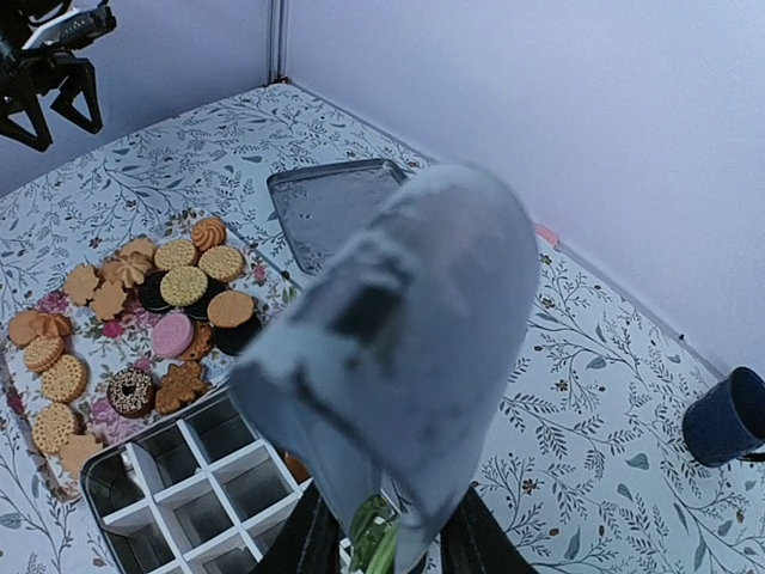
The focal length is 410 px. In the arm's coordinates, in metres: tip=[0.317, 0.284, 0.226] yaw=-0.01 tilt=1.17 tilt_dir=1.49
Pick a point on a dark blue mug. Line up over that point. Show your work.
Dark blue mug: pixel (723, 425)
Where the gripper would land: (343, 552)
Offset right in the picture ≈ 0.365 m
Offset up in the picture ≈ 0.062 m
Picture right, in the arm's axes = (cos(yaw), sin(yaw)) = (cos(-0.01), sin(-0.01)) = (1.000, -0.010)
Picture up, in the arm's axes = (-sin(yaw), cos(yaw)) = (0.010, 1.000)
Move = offset right × picture right + offset up × picture up = 0.365 × (1.000, -0.010) + 0.062 × (0.010, 1.000) = (0.366, 0.058) m
Target = tip + move = (0.317, 0.284) + (0.366, 0.058) = (0.683, 0.342) m
Distance to move = √(0.366² + 0.058²) = 0.371 m
Lined up before the move (within 0.02 m)? 0.371 ≥ 0.02, so no
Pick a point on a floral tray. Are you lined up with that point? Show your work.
Floral tray: pixel (112, 346)
Where the gripper would land: (343, 552)
Offset right in the picture ≈ -0.225 m
Offset up in the picture ≈ 0.152 m
Picture right, in the arm's axes = (cos(yaw), sin(yaw)) = (cos(-0.01), sin(-0.01)) = (1.000, -0.010)
Picture up, in the arm's axes = (-sin(yaw), cos(yaw)) = (0.010, 1.000)
Move = offset right × picture right + offset up × picture up = -0.225 × (1.000, -0.010) + 0.152 × (0.010, 1.000) = (-0.223, 0.154) m
Target = tip + move = (0.317, 0.284) + (-0.223, 0.154) = (0.094, 0.438) m
Distance to move = √((-0.223)² + 0.154²) = 0.271 m
Lined up (within 0.02 m)? 0.271 ≥ 0.02, so no
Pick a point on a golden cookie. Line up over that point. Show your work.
Golden cookie: pixel (221, 262)
Where the gripper would land: (343, 552)
Offset right in the picture ≈ -0.137 m
Offset up in the picture ≈ 0.259 m
Picture right, in the arm's axes = (cos(yaw), sin(yaw)) = (cos(-0.01), sin(-0.01)) = (1.000, -0.010)
Picture up, in the arm's axes = (-sin(yaw), cos(yaw)) = (0.010, 1.000)
Move = offset right × picture right + offset up × picture up = -0.137 × (1.000, -0.010) + 0.259 × (0.010, 1.000) = (-0.134, 0.260) m
Target = tip + move = (0.317, 0.284) + (-0.134, 0.260) = (0.183, 0.544) m
Distance to move = √((-0.134)² + 0.260²) = 0.292 m
Lined up before the move (within 0.02 m)? 0.292 ≥ 0.02, so no
